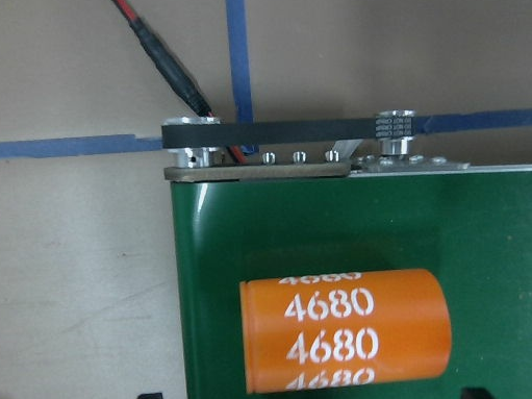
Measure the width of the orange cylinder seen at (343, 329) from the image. 4.4 centimetres.
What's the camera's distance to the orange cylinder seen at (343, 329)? 18.6 centimetres.
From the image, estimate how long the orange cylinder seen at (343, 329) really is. 8.2 centimetres.
